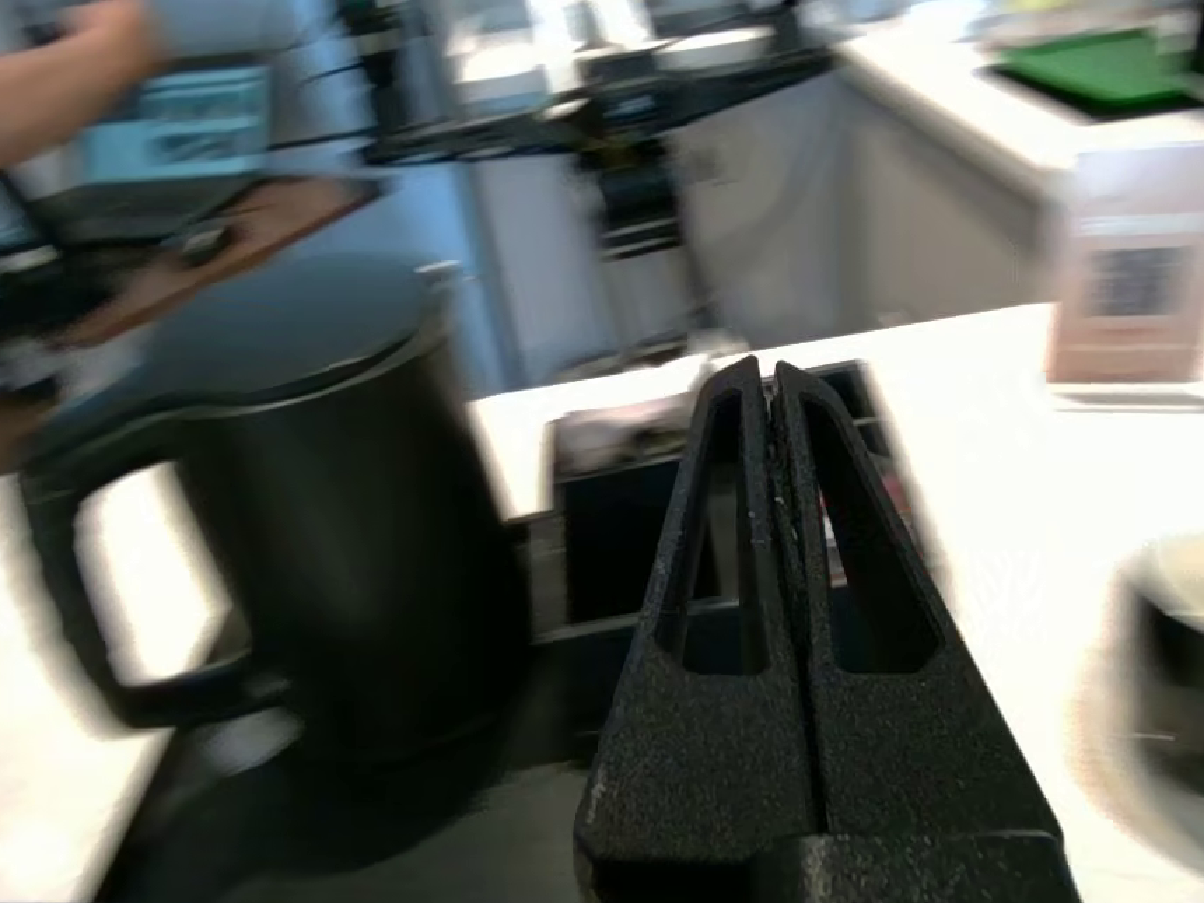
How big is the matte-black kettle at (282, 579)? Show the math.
Actual span ≈ 20.3 cm
Opposite edges: (198, 296), (335, 755)
Apparent span = sqrt((335 - 198)^2 + (755 - 296)^2) = 479 px
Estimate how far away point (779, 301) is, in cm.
181.9
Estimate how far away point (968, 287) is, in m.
1.21
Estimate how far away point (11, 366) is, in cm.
108.6
